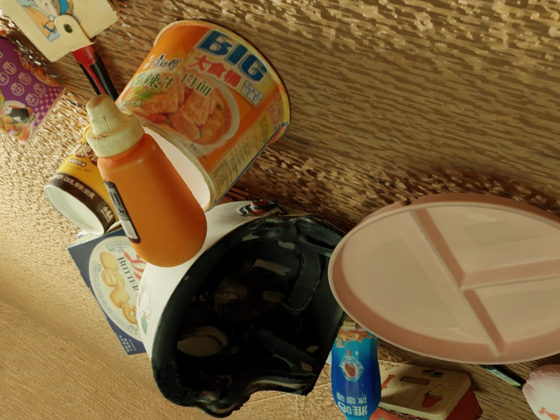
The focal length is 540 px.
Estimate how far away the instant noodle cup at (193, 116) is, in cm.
48.5
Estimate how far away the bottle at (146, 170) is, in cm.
41.9
